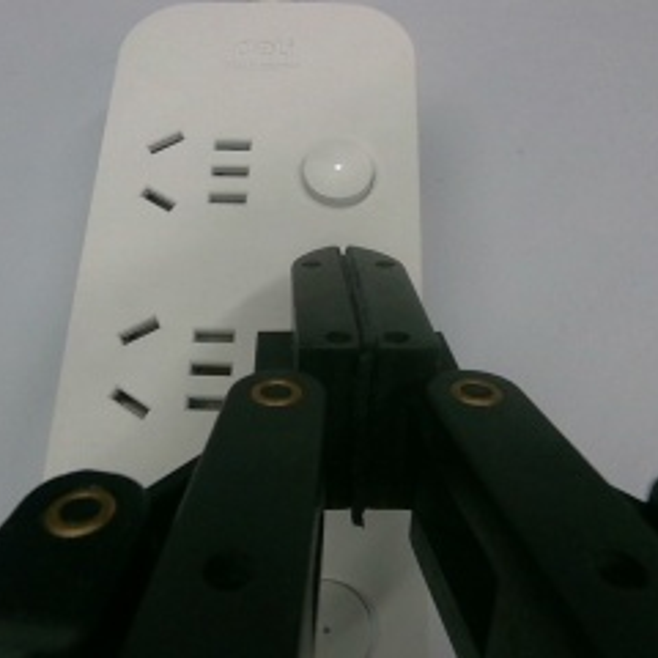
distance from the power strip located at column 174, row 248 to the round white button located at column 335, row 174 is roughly 37 millimeters
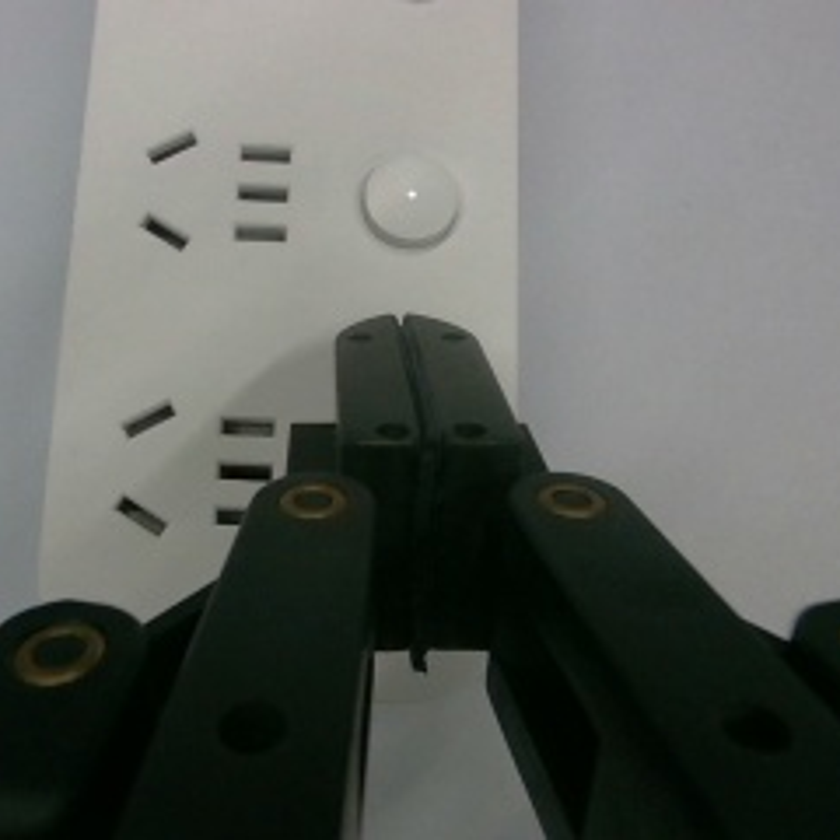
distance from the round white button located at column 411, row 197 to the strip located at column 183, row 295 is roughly 38 millimeters
